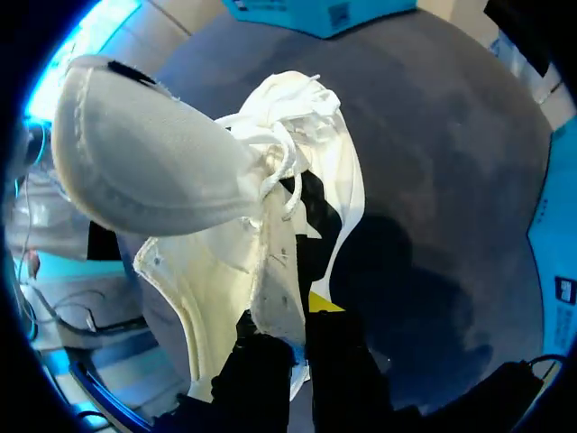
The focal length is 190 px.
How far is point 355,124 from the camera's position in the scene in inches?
7.14

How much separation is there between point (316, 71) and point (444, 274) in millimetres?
288

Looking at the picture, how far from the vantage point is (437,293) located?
0.489 ft

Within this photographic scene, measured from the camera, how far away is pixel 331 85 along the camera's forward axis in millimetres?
191

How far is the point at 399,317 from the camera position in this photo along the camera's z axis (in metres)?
0.159

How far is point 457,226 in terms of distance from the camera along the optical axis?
14.7 centimetres

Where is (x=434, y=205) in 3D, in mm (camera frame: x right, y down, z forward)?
(132, -17, 156)

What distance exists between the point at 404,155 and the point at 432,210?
6.3cm

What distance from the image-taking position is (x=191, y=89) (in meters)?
0.271

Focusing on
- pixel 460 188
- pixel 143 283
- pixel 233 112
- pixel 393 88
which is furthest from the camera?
pixel 143 283

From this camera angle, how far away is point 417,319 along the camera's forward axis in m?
0.153

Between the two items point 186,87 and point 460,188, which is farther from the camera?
point 186,87

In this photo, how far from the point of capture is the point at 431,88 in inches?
6.06

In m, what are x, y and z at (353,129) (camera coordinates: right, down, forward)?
(0.056, -0.099, 0.182)

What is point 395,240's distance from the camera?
16.6 cm

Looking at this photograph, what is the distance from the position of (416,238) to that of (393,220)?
31mm

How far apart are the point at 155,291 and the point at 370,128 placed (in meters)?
0.428

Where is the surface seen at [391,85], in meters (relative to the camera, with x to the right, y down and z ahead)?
(0.111, -0.168, 0.169)

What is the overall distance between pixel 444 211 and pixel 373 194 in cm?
7.9

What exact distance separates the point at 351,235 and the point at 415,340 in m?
0.143

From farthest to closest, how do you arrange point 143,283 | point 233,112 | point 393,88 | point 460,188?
point 143,283 → point 233,112 → point 393,88 → point 460,188

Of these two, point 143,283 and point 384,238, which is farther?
point 143,283

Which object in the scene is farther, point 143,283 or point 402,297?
point 143,283
